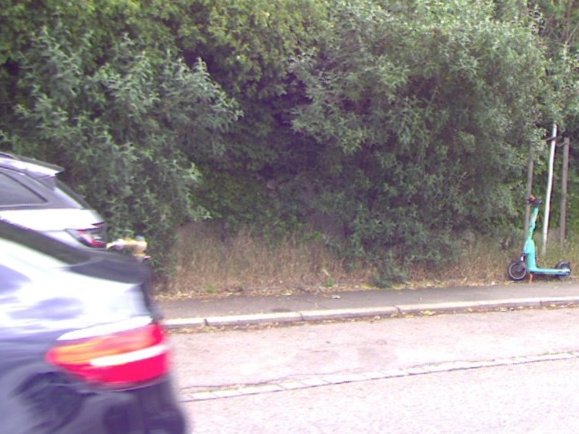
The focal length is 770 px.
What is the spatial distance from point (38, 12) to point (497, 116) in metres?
5.76

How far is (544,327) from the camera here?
26.0 ft

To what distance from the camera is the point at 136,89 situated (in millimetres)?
8163

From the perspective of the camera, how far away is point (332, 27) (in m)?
11.0

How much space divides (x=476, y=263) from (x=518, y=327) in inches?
139

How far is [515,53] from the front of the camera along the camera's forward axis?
10.0 m

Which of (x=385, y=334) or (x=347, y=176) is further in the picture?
(x=347, y=176)

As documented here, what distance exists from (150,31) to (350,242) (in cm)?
361

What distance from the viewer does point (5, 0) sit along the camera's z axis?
7857 mm

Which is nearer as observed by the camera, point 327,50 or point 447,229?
point 327,50

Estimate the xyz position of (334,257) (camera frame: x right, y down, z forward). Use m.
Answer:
(0.60, 0.51, 10.29)

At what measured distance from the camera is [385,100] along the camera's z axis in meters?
9.73

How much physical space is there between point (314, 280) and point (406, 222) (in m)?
1.54

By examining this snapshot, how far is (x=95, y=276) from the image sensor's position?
2.22 meters

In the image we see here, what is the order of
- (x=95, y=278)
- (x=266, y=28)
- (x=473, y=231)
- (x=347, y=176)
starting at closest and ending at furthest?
(x=95, y=278), (x=266, y=28), (x=347, y=176), (x=473, y=231)

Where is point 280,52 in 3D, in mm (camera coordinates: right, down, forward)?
(-106, -1995, 9659)

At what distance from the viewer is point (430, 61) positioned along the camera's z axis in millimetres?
9133

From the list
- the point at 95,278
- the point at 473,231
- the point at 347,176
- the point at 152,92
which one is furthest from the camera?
the point at 473,231

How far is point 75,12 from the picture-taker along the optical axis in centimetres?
796

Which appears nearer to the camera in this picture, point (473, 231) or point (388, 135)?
point (388, 135)

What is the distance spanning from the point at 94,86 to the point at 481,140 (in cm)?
540

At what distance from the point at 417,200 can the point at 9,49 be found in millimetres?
5531

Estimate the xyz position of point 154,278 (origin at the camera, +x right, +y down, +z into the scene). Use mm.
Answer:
(-395, 172, 2258)
